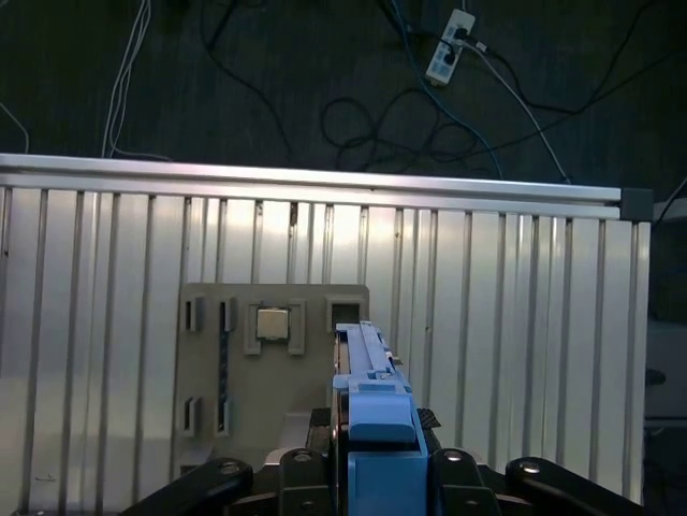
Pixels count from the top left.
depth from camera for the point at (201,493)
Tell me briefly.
Depth: 9.5 cm.
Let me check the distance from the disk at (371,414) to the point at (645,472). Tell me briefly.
Somewhere around 165.8 cm.
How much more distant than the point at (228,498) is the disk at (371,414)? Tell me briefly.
My estimate is 2.0 cm.
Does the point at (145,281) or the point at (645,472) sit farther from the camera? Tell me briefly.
It's the point at (645,472).
